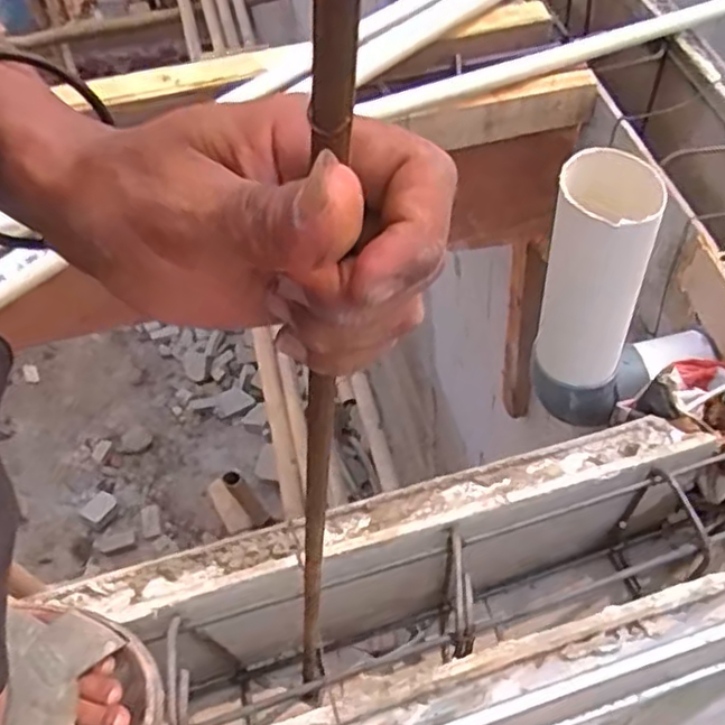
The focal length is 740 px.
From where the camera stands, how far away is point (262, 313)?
23.8 centimetres

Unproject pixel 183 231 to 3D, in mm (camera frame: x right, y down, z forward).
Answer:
(-42, -31, 191)

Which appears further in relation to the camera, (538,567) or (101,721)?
(538,567)

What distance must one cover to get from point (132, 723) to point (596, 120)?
0.753 m

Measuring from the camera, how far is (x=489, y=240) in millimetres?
1015

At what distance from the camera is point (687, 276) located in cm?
71.2

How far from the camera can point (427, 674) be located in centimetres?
50.9

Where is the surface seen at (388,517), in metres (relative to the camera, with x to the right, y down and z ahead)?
(0.024, 0.127, 0.606)

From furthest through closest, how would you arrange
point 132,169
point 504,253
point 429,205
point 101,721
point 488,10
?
point 504,253, point 488,10, point 101,721, point 132,169, point 429,205

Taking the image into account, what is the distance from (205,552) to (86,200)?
1.432 ft

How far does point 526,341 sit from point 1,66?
1181 millimetres

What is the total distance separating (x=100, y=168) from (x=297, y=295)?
0.198 ft

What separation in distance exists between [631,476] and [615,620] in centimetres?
12.3

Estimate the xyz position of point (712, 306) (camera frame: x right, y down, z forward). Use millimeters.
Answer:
(355, -58, 708)

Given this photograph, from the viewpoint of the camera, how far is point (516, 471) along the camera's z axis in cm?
61.4

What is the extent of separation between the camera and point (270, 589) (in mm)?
569

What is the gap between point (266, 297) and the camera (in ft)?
0.741

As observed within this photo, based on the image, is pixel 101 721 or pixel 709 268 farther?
pixel 709 268

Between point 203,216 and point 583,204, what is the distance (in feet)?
1.240

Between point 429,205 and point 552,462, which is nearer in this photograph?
point 429,205

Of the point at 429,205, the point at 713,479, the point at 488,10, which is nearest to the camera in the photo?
the point at 429,205

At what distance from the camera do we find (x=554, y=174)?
0.876 meters

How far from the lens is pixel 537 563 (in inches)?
28.00
